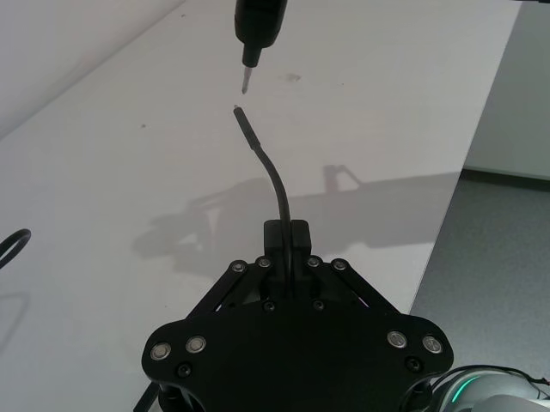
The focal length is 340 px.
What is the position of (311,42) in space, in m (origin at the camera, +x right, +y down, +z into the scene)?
(0.052, -0.231, 0.470)

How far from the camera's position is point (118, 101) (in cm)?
46.1

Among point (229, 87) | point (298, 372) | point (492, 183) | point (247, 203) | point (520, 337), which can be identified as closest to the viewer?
point (298, 372)

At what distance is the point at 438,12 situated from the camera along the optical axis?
471mm

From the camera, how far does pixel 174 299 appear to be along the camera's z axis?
0.905 feet

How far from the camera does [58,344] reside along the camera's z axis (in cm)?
26.9

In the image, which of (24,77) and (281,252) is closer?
(281,252)

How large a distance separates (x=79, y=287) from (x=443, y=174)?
0.343m

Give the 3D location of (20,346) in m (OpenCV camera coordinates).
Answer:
(-0.207, 0.113, 0.273)

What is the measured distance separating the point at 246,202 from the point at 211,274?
75 millimetres

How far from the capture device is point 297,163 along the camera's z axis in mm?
337

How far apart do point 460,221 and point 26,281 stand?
4.264ft

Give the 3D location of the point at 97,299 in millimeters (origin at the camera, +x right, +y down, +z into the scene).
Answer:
(-153, 80, 291)

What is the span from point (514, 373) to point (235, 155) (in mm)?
1059

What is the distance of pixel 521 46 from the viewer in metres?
0.937

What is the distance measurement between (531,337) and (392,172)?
1.015 metres

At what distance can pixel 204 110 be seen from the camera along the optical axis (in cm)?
41.6

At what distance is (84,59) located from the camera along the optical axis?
52.5cm

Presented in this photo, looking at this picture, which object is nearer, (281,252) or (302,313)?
(302,313)

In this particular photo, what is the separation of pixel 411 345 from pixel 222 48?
19.63 inches

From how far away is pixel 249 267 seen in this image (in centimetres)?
14.9

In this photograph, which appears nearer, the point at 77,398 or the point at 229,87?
the point at 77,398

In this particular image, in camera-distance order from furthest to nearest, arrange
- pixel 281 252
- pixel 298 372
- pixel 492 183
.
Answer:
pixel 492 183, pixel 281 252, pixel 298 372
